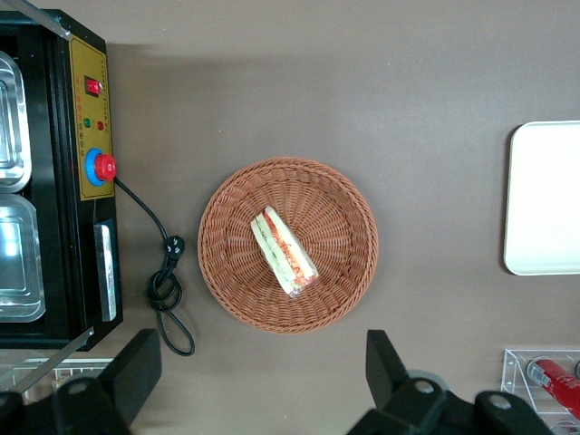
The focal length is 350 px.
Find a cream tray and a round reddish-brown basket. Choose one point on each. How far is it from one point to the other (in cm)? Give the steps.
Cream tray: pixel (548, 199), depth: about 60.5 cm
Round reddish-brown basket: pixel (349, 213), depth: about 58.8 cm
Offset across the image: about 35.0 cm
Depth offset = 60.5 - 58.8 = 1.7 cm
Straight-line distance = sqrt(offset across the image^2 + depth offset^2) = sqrt(35.0^2 + 1.7^2) = 35.0 cm
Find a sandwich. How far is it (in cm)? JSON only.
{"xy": [284, 253], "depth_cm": 52.6}
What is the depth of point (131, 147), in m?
0.61
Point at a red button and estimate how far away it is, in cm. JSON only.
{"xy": [106, 167], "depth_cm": 54.3}
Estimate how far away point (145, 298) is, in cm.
64.6
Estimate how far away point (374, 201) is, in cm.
61.4
